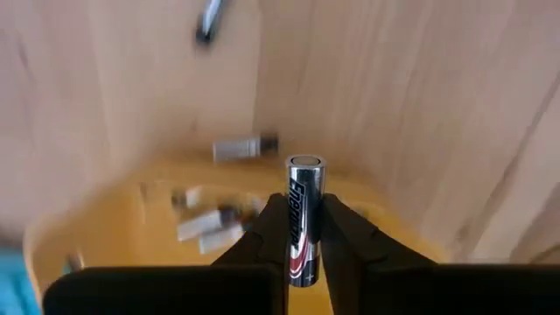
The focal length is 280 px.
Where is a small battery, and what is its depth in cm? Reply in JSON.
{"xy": [306, 165], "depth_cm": 9.6}
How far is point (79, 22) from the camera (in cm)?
15.8
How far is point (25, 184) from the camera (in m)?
0.199
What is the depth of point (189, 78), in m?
0.174
